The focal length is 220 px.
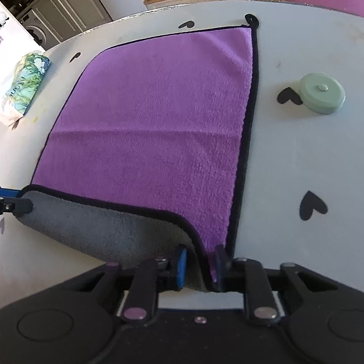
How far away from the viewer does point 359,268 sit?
5.01 inches

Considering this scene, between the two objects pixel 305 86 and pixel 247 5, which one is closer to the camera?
pixel 305 86

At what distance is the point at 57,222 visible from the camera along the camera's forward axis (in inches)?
8.65

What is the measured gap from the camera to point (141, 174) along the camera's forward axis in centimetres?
21.8

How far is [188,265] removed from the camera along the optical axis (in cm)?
14.2

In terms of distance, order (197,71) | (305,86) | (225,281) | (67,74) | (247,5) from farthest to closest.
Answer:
1. (67,74)
2. (247,5)
3. (197,71)
4. (305,86)
5. (225,281)

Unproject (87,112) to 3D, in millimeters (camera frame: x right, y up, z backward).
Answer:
(-136, 99, -286)

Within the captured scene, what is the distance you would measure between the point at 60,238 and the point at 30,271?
0.321 feet

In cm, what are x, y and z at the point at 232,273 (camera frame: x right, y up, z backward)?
(2.2, -4.0, -9.0)

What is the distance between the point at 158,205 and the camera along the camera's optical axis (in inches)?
7.86

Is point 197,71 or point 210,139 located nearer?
point 210,139

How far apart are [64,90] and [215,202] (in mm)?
356

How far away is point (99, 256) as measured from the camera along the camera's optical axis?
0.633ft

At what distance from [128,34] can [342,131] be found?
15.61 inches

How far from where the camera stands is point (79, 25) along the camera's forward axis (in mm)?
1911

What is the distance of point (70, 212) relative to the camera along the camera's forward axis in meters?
0.221

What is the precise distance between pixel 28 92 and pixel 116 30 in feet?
0.775

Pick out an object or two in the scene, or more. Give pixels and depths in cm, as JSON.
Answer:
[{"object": "round green lid", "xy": [321, 92], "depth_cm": 17.7}]
